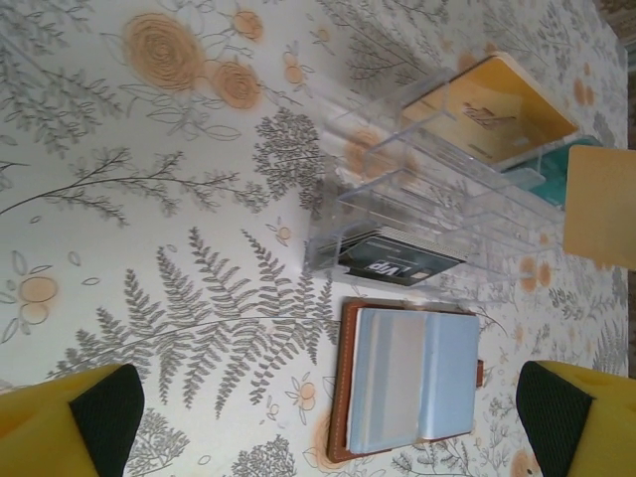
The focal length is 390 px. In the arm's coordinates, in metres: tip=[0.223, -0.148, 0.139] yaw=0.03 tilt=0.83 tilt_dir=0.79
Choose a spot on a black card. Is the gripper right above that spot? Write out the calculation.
Black card: at (397, 263)
Spot straight below the gripper: (169, 326)
Offset right in the image ≈ 0.131 m
Offset up in the image ≈ 0.030 m
Image right, in the arm's axes = (cos(yaw), sin(yaw)) = (cos(0.03), sin(0.03)) = (1.000, 0.030)
Image up, in the arm's axes = (-sin(yaw), cos(yaw)) = (-0.030, 1.000)
Move = offset right × image right + offset up × image up = 0.131 × (1.000, 0.030) + 0.030 × (-0.030, 1.000) = (0.130, 0.034) m
Goal = tip + move = (0.223, -0.148) + (0.130, 0.034) = (0.353, -0.114) m
Distance to move = √(0.130² + 0.034²) = 0.134 m
Lined up (within 0.02 m)? 0.134 ≥ 0.02, so no
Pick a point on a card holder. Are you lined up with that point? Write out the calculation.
Card holder: at (412, 388)
Spot straight below the gripper: (169, 326)
Offset right in the image ≈ 0.172 m
Offset up in the image ≈ -0.061 m
Image right, in the arm's axes = (cos(yaw), sin(yaw)) = (cos(0.03), sin(0.03)) = (1.000, 0.030)
Image up, in the arm's axes = (-sin(yaw), cos(yaw)) = (-0.030, 1.000)
Move = offset right × image right + offset up × image up = 0.172 × (1.000, 0.030) + (-0.061) × (-0.030, 1.000) = (0.174, -0.056) m
Goal = tip + move = (0.223, -0.148) + (0.174, -0.056) = (0.397, -0.204) m
Distance to move = √(0.174² + (-0.056)²) = 0.183 m
Lined up (within 0.02 m)? 0.183 ≥ 0.02, so no
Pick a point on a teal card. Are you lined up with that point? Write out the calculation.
Teal card: at (542, 169)
Spot straight below the gripper: (169, 326)
Offset right in the image ≈ 0.210 m
Offset up in the image ≈ 0.091 m
Image right, in the arm's axes = (cos(yaw), sin(yaw)) = (cos(0.03), sin(0.03)) = (1.000, 0.030)
Image up, in the arm's axes = (-sin(yaw), cos(yaw)) = (-0.030, 1.000)
Move = offset right × image right + offset up × image up = 0.210 × (1.000, 0.030) + 0.091 × (-0.030, 1.000) = (0.207, 0.097) m
Goal = tip + move = (0.223, -0.148) + (0.207, 0.097) = (0.430, -0.051) m
Distance to move = √(0.207² + 0.097²) = 0.229 m
Lined up (within 0.02 m)? 0.229 ≥ 0.02, so no
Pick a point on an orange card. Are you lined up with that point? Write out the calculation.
Orange card: at (497, 109)
Spot straight below the gripper: (169, 326)
Offset right in the image ≈ 0.129 m
Offset up in the image ≈ 0.107 m
Image right, in the arm's axes = (cos(yaw), sin(yaw)) = (cos(0.03), sin(0.03)) = (1.000, 0.030)
Image up, in the arm's axes = (-sin(yaw), cos(yaw)) = (-0.030, 1.000)
Move = offset right × image right + offset up × image up = 0.129 × (1.000, 0.030) + 0.107 × (-0.030, 1.000) = (0.126, 0.111) m
Goal = tip + move = (0.223, -0.148) + (0.126, 0.111) = (0.349, -0.037) m
Distance to move = √(0.126² + 0.111²) = 0.168 m
Lined up (within 0.02 m)? 0.168 ≥ 0.02, so no
